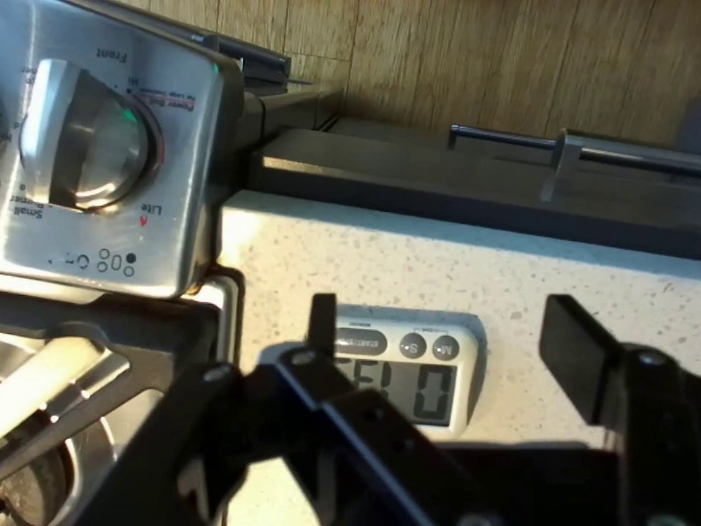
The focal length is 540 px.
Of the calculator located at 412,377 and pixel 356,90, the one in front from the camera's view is the calculator located at 412,377.
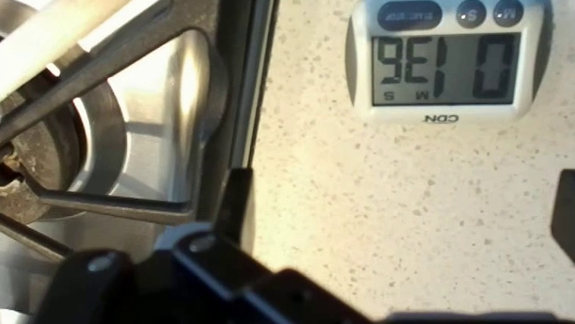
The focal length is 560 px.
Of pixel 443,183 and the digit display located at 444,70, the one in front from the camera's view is the digit display located at 444,70.
